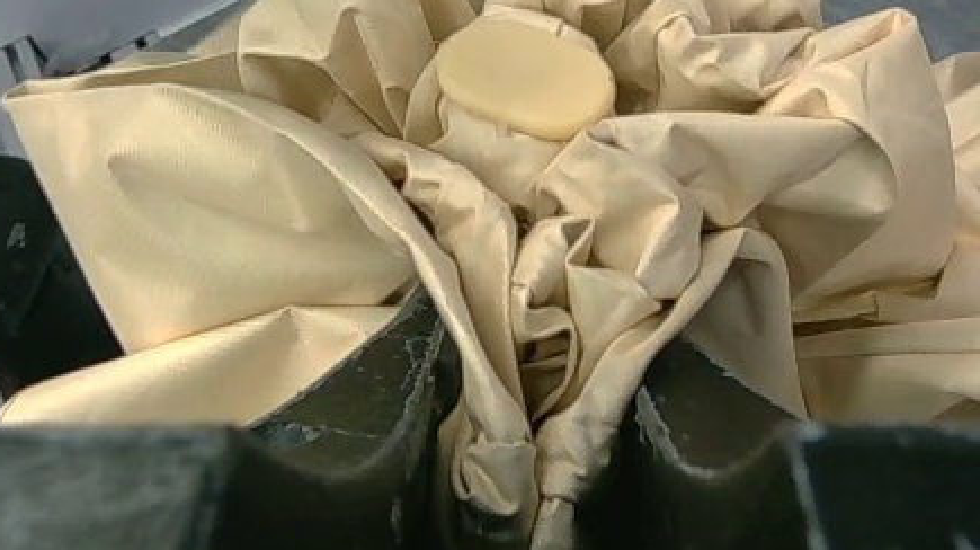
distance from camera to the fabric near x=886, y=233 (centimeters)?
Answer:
around 11.7 centimeters
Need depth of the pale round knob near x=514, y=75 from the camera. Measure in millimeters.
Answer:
around 110 millimeters
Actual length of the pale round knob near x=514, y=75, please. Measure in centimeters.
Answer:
around 2.4 centimeters
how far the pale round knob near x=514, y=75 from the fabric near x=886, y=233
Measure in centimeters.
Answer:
around 5.4 centimeters
